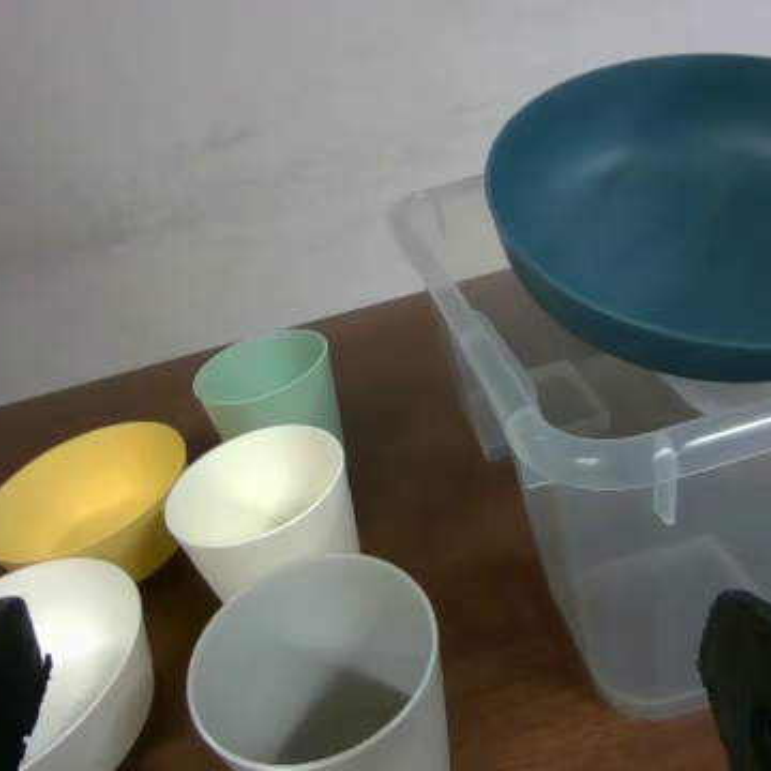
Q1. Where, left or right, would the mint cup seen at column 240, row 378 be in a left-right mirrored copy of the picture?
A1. right

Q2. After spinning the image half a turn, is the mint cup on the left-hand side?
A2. no

